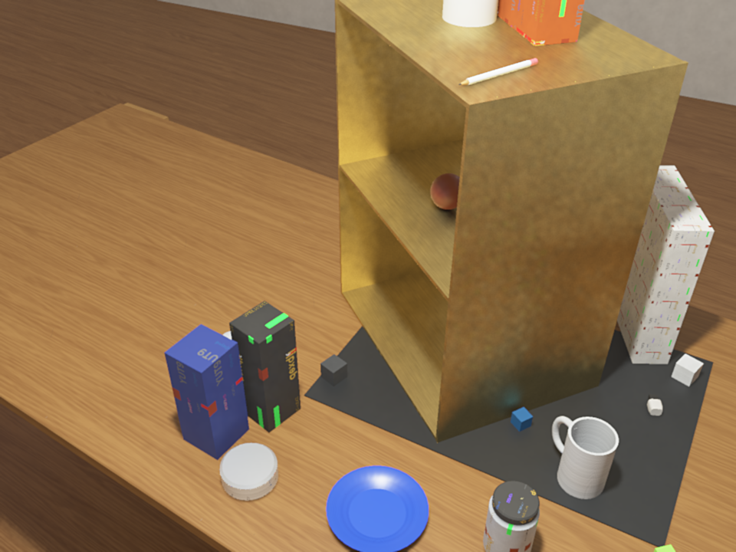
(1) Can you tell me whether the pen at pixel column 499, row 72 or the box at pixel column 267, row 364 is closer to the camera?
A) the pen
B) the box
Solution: A) the pen
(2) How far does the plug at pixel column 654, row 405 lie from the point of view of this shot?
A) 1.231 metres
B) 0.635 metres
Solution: A) 1.231 metres
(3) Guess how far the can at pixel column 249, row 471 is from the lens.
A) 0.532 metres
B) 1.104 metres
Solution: B) 1.104 metres
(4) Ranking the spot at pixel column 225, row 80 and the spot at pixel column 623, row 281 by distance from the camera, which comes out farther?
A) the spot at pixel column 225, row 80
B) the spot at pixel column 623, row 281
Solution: A) the spot at pixel column 225, row 80
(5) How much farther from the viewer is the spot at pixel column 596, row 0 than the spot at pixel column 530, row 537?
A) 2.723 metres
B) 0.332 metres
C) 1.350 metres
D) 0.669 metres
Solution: A) 2.723 metres
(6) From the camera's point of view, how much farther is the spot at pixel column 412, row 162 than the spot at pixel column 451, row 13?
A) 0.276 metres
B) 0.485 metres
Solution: A) 0.276 metres
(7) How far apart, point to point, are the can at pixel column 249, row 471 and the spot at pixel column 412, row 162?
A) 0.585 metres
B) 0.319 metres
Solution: A) 0.585 metres
